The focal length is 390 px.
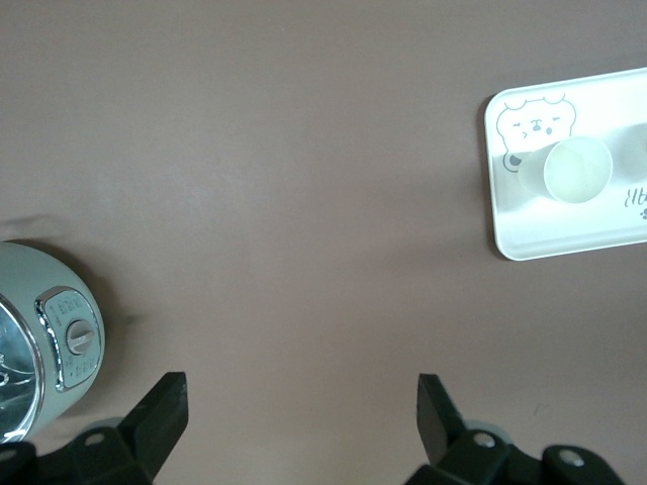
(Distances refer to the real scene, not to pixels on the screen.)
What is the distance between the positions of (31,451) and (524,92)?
1.870ft

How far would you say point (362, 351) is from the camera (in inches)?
21.76

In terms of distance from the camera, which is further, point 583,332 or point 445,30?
point 583,332

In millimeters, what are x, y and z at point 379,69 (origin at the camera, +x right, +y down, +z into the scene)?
(67, -226, 496)

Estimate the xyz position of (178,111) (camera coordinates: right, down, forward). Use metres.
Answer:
(-0.192, -0.175, 0.505)

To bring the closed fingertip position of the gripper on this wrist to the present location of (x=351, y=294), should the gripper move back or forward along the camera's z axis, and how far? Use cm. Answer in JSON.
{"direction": "forward", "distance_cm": 37.6}

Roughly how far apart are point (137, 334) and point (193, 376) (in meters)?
0.098

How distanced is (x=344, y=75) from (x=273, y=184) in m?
0.166

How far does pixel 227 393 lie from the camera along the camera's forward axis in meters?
0.564

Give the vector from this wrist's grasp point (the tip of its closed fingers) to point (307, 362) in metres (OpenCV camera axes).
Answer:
(-0.017, 0.102, 0.392)

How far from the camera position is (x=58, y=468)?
0.100 m

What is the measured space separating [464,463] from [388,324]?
1.503 ft

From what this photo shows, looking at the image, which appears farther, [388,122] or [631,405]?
[631,405]

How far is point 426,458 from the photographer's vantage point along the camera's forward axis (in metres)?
0.578

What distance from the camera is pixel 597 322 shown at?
0.545m

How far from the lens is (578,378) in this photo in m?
0.558

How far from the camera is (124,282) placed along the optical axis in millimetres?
540

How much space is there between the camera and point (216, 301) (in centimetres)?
54.3

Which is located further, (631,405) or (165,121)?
(631,405)

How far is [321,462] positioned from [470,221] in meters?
0.411

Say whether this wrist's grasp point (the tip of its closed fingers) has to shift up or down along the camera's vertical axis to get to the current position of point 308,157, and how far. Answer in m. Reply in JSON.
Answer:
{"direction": "up", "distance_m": 0.180}

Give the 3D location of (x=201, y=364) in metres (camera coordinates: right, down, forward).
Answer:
(-0.179, 0.168, 0.558)

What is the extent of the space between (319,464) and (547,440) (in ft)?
1.109

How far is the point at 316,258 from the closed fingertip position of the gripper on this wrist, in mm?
372

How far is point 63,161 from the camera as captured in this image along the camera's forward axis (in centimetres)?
51.5
